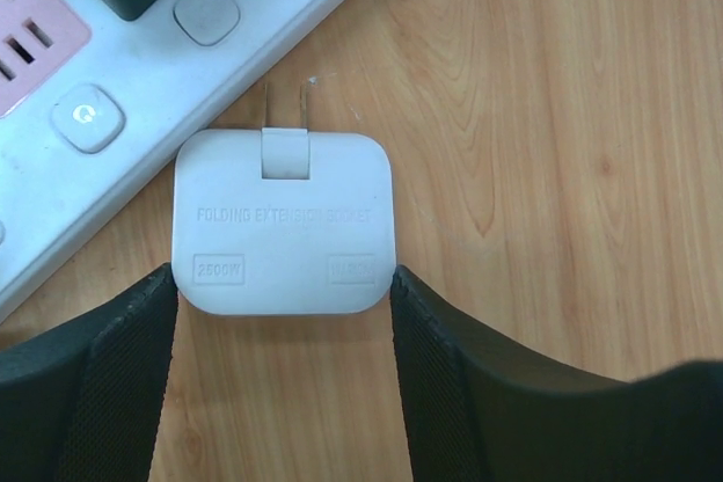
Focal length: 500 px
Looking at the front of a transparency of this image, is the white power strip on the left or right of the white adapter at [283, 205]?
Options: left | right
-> left
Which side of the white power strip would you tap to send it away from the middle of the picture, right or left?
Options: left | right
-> right
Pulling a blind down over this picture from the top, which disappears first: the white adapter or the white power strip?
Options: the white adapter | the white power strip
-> the white power strip
